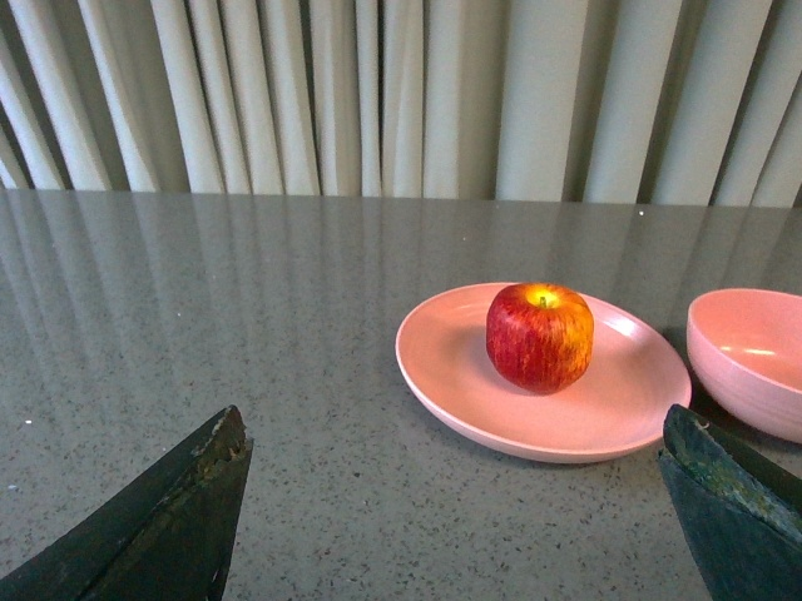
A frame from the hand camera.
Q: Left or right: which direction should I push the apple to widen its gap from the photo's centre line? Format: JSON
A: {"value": "right"}
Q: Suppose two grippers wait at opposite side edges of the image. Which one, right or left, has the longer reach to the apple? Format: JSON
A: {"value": "left"}
